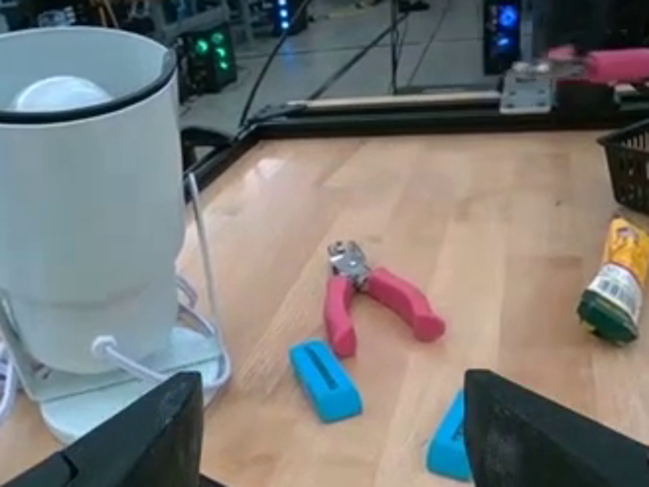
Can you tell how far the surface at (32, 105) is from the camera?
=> 10.2 in
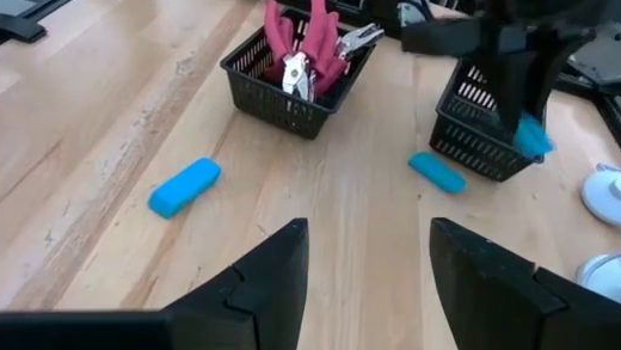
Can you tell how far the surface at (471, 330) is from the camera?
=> 3.2 in
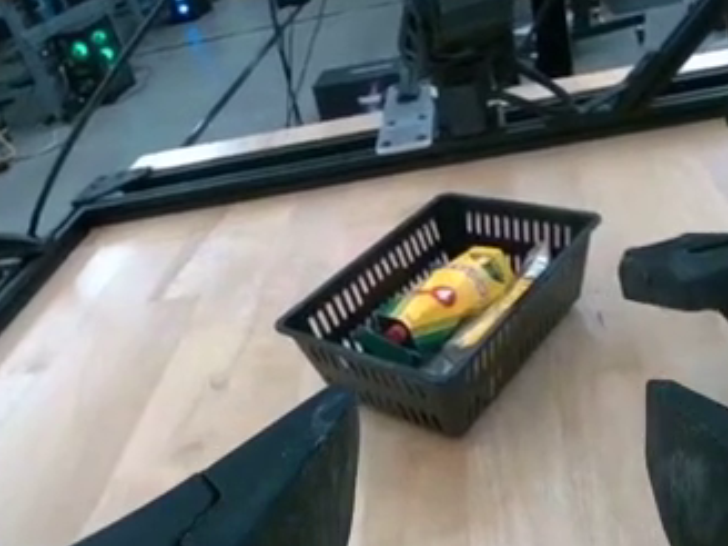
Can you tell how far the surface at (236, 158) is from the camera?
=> 28.8 in
